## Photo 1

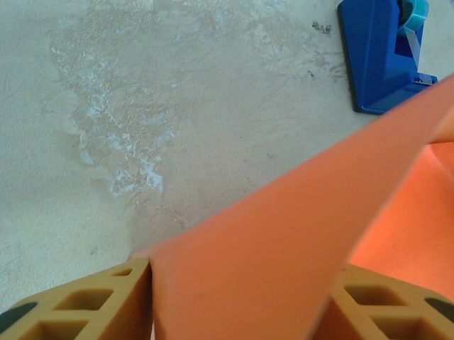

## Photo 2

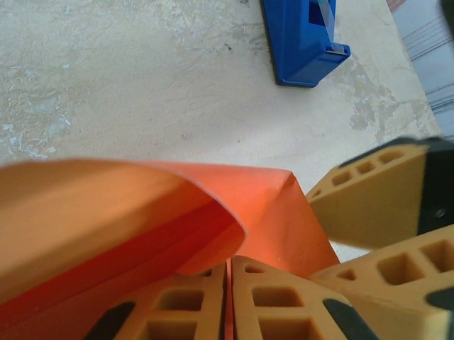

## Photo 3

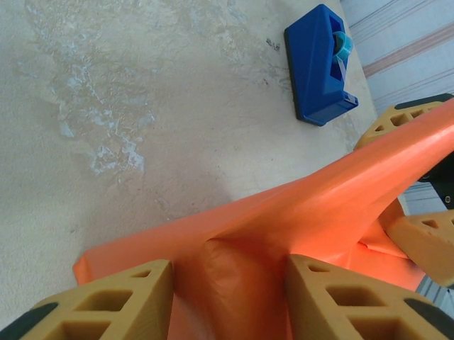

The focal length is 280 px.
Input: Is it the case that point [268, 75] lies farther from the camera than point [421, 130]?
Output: Yes.
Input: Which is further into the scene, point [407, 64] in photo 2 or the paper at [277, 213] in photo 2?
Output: The farther one is point [407, 64] in photo 2.
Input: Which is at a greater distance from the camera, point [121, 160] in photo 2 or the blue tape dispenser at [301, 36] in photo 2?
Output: The blue tape dispenser at [301, 36] in photo 2 is deeper.
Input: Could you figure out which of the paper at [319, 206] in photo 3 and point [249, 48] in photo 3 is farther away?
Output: Point [249, 48] in photo 3 lies farther out.
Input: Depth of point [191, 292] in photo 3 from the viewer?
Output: It's about 86 millimeters away.
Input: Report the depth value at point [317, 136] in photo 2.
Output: 338 millimeters.
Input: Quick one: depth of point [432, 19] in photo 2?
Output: 495 millimeters from the camera.
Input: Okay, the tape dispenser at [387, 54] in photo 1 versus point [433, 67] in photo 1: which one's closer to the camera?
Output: That would be the tape dispenser at [387, 54] in photo 1.
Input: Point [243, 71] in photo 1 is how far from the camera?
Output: About 285 millimeters.
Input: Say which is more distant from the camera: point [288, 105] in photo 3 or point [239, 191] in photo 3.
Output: I'd go with point [288, 105] in photo 3.
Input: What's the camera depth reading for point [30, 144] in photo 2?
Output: Looks like 204 millimeters.
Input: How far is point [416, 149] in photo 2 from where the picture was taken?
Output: Somewhere near 123 millimeters.
